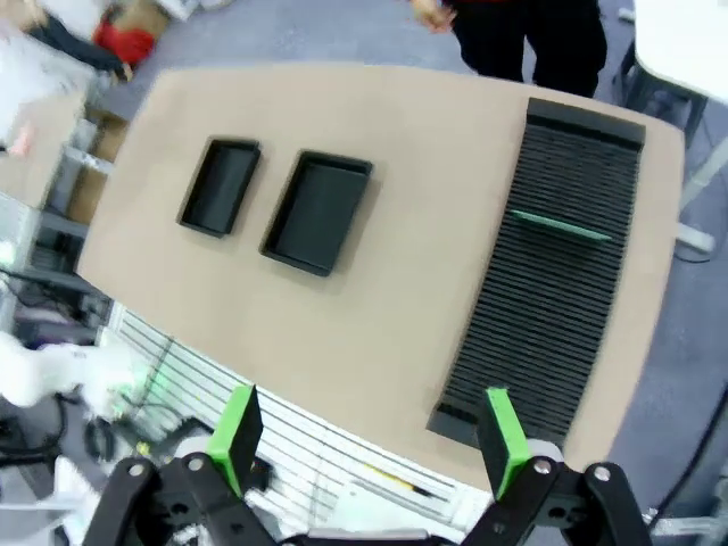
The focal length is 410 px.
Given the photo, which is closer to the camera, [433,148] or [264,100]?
[433,148]

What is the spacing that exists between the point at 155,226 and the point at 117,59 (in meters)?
2.64

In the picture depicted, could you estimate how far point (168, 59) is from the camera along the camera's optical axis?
231.8cm

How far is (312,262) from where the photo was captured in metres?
0.64

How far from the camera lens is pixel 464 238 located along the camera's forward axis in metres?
0.56

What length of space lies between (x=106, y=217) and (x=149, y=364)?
0.39 meters

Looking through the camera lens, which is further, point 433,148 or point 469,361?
point 433,148

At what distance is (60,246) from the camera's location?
6.977 ft

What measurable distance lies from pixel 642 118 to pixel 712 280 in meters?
1.09

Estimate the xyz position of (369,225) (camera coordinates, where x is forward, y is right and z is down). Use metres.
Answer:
(0.618, 0.007, -0.089)

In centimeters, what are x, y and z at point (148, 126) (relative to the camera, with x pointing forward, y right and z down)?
(87.7, -54.7, -39.8)

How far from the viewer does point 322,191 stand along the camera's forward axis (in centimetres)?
65.5

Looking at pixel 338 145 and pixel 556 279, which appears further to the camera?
pixel 338 145

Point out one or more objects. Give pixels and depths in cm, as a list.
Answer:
- BCB (556,226): 49.3 cm
- trays (222,185): 73.9 cm

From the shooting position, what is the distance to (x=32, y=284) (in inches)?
74.30

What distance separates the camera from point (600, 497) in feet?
0.25

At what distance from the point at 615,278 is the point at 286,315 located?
0.49m

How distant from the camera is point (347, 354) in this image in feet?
1.95
